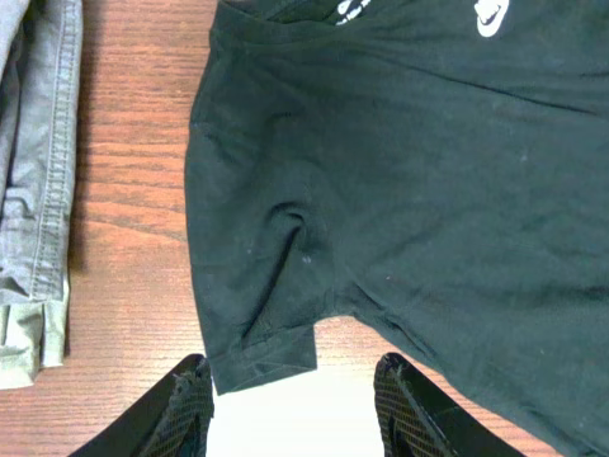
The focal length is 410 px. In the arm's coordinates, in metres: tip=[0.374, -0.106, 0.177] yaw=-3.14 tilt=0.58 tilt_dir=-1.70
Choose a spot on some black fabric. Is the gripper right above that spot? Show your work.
Black fabric: pixel (442, 172)
Where the gripper would land: (269, 310)
Error right in the image ≈ 0.120 m
Error up in the image ≈ 0.098 m
Image right, in the arm's axes = (cos(yaw), sin(yaw)) = (cos(-3.14), sin(-3.14)) = (-1.000, -0.002)
Image up, in the arm's axes = (-sin(yaw), cos(yaw)) = (0.002, -1.000)
Move = error right · image right + error up · image up = 0.120 · (-1.000, -0.002) + 0.098 · (0.002, -1.000) = (-0.120, -0.098) m
Target = tip + move = (0.374, -0.106) + (-0.120, -0.098) = (0.254, -0.204) m
Length of the move = √((-0.120)² + (-0.098)²) = 0.155 m
Lined up (within 0.02 m)? 0.155 ≥ 0.02, so no
